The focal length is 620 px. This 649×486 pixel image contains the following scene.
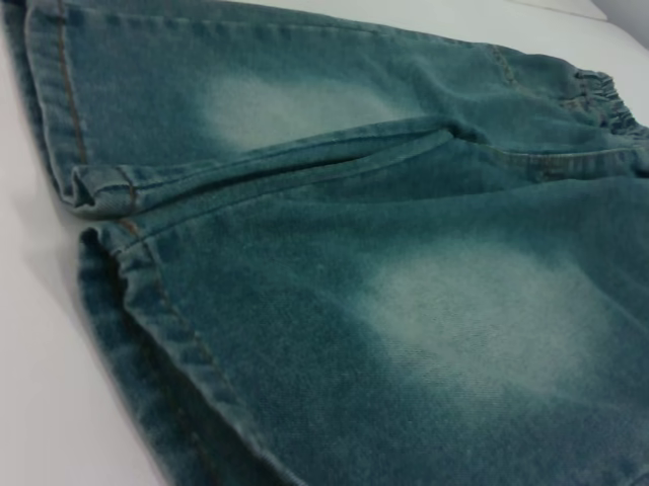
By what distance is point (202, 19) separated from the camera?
0.380 meters

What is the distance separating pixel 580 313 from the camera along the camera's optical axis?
340 millimetres

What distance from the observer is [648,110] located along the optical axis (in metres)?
0.665

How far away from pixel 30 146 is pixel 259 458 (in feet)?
0.530

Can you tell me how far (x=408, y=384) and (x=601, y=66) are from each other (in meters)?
0.595

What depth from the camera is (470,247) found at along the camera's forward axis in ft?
1.095

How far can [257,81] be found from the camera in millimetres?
366

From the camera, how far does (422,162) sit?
0.346 meters

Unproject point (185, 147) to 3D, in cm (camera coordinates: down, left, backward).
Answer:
(-4.8, 6.4, -29.9)

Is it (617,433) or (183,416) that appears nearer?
(183,416)

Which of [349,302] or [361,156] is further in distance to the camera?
[361,156]

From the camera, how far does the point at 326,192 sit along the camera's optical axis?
30.1cm

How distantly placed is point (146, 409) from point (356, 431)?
7.5 centimetres

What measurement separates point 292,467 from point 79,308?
9.3cm

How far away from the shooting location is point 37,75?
0.943 feet

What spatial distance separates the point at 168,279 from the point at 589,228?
0.289m

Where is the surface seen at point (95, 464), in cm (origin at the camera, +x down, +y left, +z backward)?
(6.6, 6.7, -18.7)

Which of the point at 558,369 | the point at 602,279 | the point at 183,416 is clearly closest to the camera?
the point at 183,416

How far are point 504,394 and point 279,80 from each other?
0.222 metres

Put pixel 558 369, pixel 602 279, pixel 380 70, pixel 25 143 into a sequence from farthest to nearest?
pixel 380 70, pixel 602 279, pixel 558 369, pixel 25 143

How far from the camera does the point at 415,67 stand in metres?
0.461

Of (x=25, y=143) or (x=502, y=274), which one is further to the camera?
(x=502, y=274)

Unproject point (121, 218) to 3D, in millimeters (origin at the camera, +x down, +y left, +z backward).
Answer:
(-11, 76, -239)
